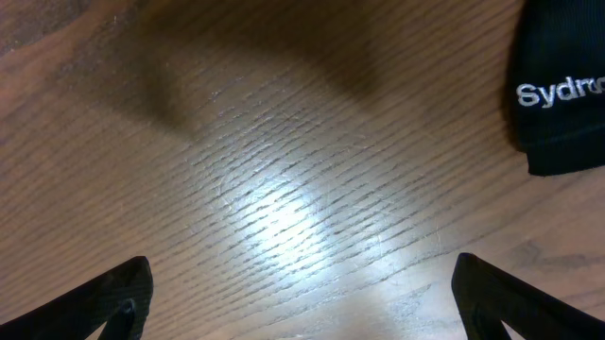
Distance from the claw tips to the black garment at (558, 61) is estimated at 0.13 meters.
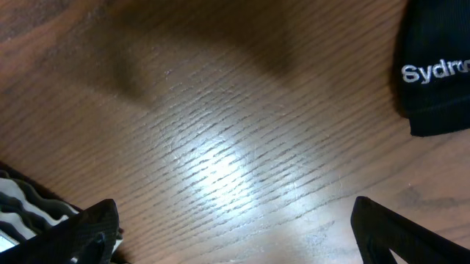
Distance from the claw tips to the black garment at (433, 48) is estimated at 0.13 meters.
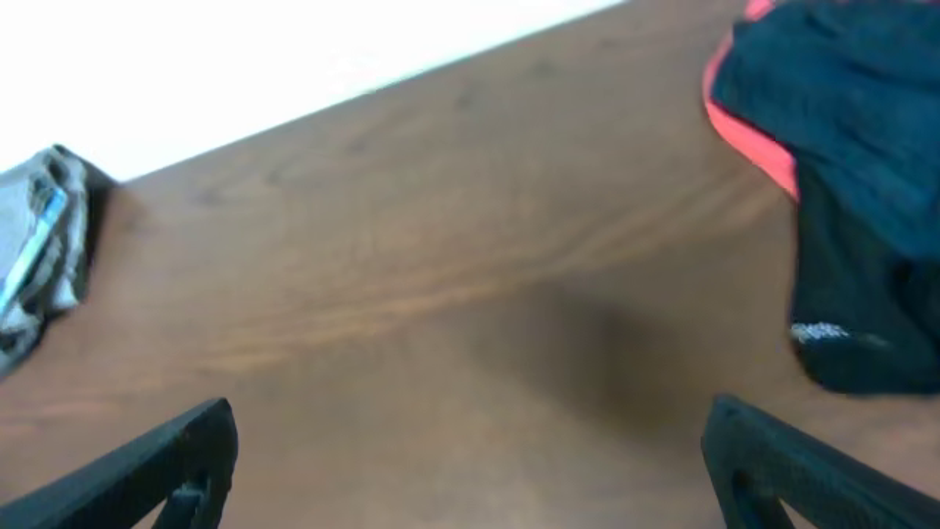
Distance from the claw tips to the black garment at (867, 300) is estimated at 0.31 meters.
